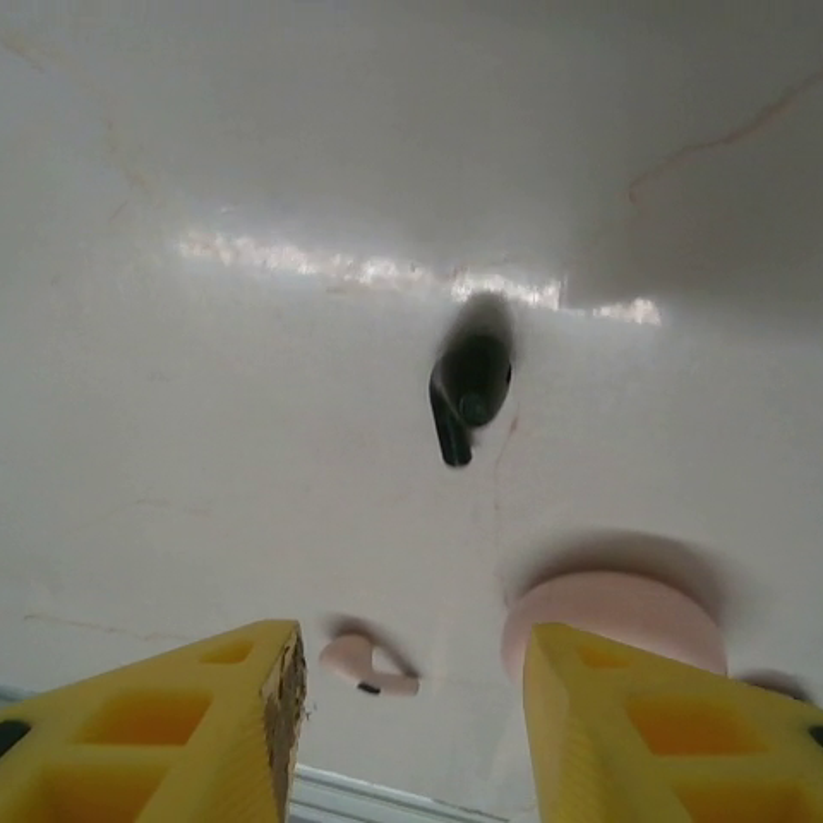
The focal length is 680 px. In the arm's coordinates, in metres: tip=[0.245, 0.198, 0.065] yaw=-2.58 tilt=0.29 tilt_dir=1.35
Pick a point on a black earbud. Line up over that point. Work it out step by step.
Black earbud: pixel (468, 388)
Going straight down, the gripper lands at: (464, 435)
Offset right in the picture ≈ 0.001 m
Offset up in the picture ≈ 0.018 m
Picture right, in the arm's axes = (cos(yaw), sin(yaw)) = (cos(-2.58), sin(-2.58)) = (-0.846, -0.533)
Picture up, in the arm's axes = (-sin(yaw), cos(yaw)) = (0.533, -0.846)
Move = offset right * picture right + offset up * picture up = 0.001 * (-0.846, -0.533) + 0.018 * (0.533, -0.846) = (0.009, -0.016) m
Goal = tip + move = (0.245, 0.198) + (0.009, -0.016) = (0.254, 0.182) m
Distance to move = sqrt(0.009^2 + (-0.016)^2) = 0.018 m
Lined up before moving (within 0.02 m)? 0.018 < 0.02, so yes
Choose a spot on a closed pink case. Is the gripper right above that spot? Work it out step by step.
Closed pink case: pixel (614, 623)
Going straight down, the gripper lands at: (464, 435)
Offset right in the picture ≈ 0.034 m
Offset up in the picture ≈ -0.036 m
Picture right, in the arm's axes = (cos(yaw), sin(yaw)) = (cos(-2.58), sin(-2.58)) = (-0.846, -0.533)
Picture up, in the arm's axes = (-sin(yaw), cos(yaw)) = (0.533, -0.846)
Move = offset right * picture right + offset up * picture up = 0.034 * (-0.846, -0.533) + (-0.036) * (0.533, -0.846) = (-0.048, 0.012) m
Goal = tip + move = (0.245, 0.198) + (-0.048, 0.012) = (0.197, 0.210) m
Distance to move = sqrt((-0.048)^2 + 0.012^2) = 0.049 m
Lined up (within 0.02 m)? 0.049 >= 0.02, so no
